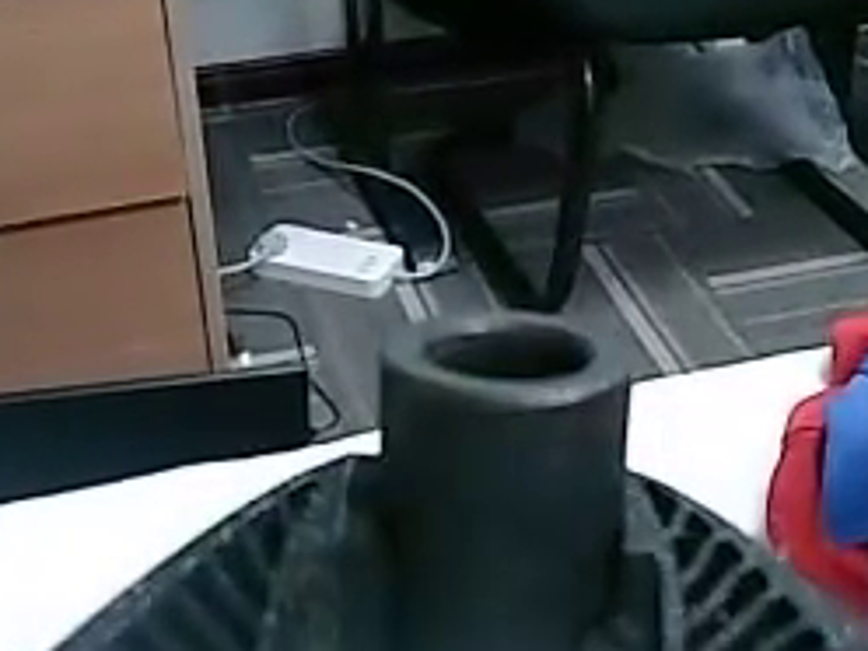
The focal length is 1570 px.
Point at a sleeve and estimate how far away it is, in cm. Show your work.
Position in the image: (498, 453)
Edges: (387, 567), (622, 573)
Size in pixels = √((622 - 387)² + (573 - 567)²) = 235 px
True size ≈ 1.9 cm
Depth = focal length × true size / size in pixels = 1570 × 1.9 / 235 = 12.7 cm
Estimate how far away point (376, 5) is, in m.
2.042
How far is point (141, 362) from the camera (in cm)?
135.9
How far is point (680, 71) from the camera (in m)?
2.366
